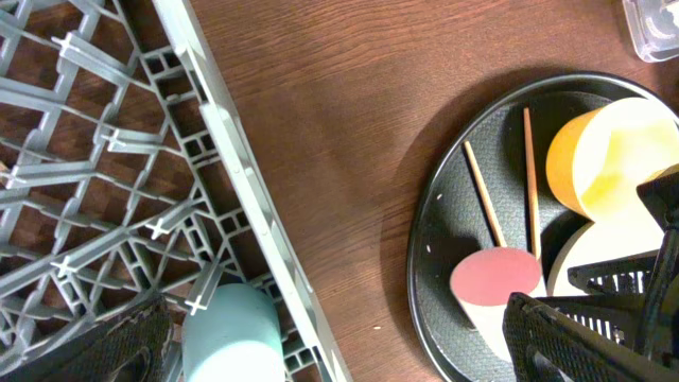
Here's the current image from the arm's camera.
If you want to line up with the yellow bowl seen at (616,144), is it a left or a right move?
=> right
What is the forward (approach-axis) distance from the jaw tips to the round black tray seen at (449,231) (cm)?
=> 21.4 centimetres
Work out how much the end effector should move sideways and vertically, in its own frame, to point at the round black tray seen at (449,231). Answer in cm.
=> right by 10.6 centimetres, down by 11.1 centimetres
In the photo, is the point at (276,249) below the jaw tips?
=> no
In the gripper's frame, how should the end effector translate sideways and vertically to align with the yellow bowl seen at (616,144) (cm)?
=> right by 28.5 centimetres, down by 3.9 centimetres
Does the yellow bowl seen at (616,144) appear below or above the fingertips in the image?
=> above
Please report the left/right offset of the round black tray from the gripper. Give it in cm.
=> right by 10.6 centimetres
